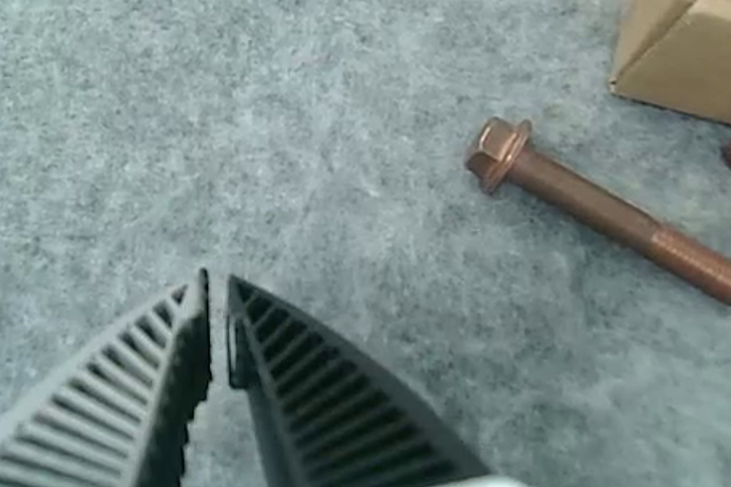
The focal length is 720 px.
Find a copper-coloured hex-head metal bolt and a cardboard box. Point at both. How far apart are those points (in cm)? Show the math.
Copper-coloured hex-head metal bolt: pixel (502, 157), depth ≈ 16.5 cm
Cardboard box: pixel (712, 45), depth ≈ 16.0 cm
Offset across the image ≈ 5.1 cm
Depth offset = 16.5 - 16.0 = 0.5 cm
Total distance = √(offset across the image² + depth offset²) = √(5.1² + 0.5²) = 5.1 cm
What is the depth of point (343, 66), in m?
0.188
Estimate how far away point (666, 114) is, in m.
0.185
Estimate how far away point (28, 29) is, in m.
0.191
